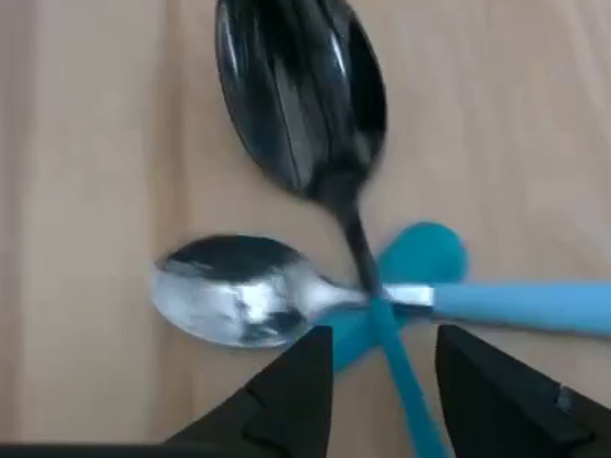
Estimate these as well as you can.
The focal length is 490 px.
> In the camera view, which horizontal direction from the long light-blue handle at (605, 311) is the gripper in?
left
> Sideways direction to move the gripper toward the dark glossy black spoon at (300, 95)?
left
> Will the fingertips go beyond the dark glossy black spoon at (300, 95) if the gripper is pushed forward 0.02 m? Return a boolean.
false
